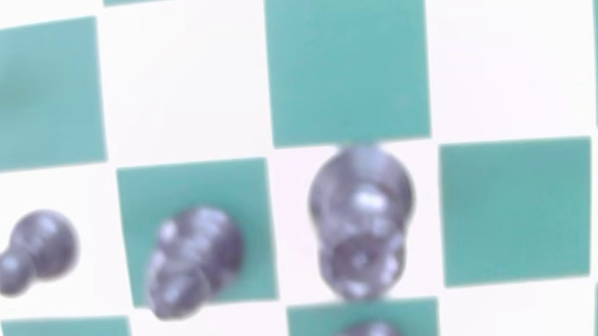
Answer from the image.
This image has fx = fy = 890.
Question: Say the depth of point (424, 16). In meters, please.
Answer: 0.196 m

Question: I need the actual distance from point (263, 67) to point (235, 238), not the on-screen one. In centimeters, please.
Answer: 4.0 cm

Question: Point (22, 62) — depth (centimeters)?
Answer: 20.3 cm

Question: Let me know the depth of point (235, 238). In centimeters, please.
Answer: 20.4 cm

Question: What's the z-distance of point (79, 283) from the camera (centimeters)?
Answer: 21.3 cm

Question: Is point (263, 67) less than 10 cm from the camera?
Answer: No

